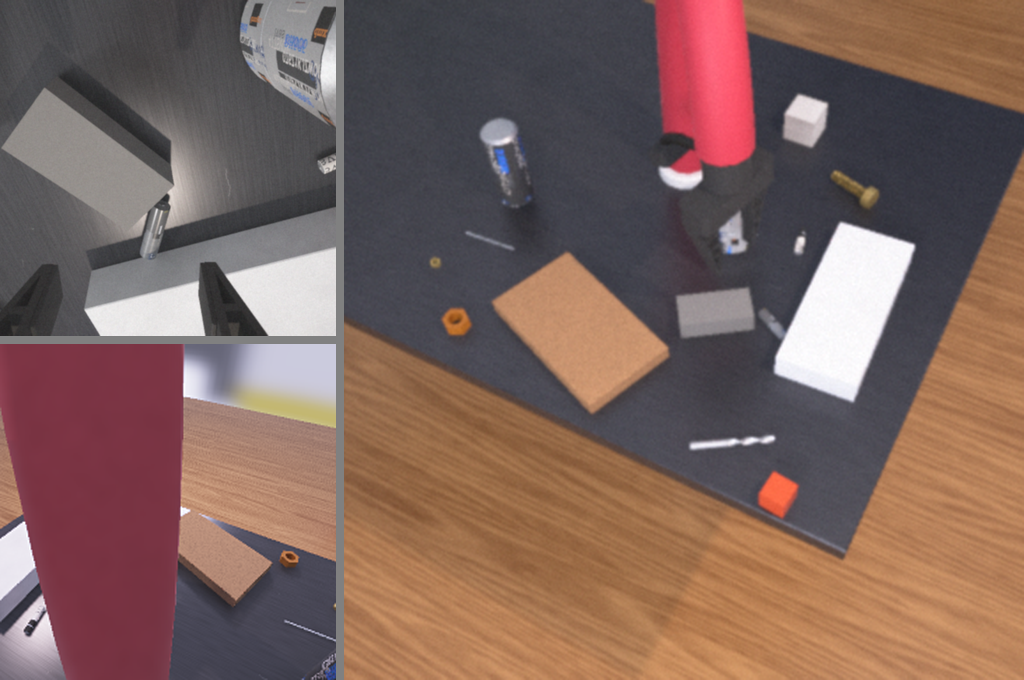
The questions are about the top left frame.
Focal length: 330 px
(1) Please report the distance between the lens and the block at (89, 155). Report lengths in centimeters. Return JSON.
Solution: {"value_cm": 20.1}
(2) Measure the box at (267, 270) to the battery at (154, 230), straight line. Report lengths in centimeters. Return JSON.
Solution: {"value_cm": 8.7}
(3) How much farther than the spot at pixel (319, 104) is the box at (267, 270) from the camera (centimeters)? Return JSON.
Solution: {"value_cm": 12.0}
(4) Compute the depth difference, the spot at pixel (68, 21) minus the can at (319, 59). Report lengths in centimeters. Return JSON.
Solution: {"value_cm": 8.3}
